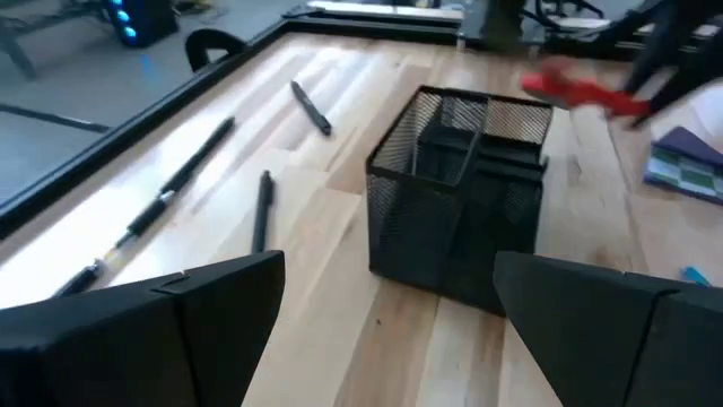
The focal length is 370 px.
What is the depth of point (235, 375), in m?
0.079
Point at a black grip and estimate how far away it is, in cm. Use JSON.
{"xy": [154, 209], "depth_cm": 31.9}
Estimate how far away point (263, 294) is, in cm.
9.2
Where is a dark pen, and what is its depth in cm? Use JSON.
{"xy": [86, 277], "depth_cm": 27.1}
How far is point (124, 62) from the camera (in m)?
2.690
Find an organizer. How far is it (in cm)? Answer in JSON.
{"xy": [453, 225], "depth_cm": 21.8}
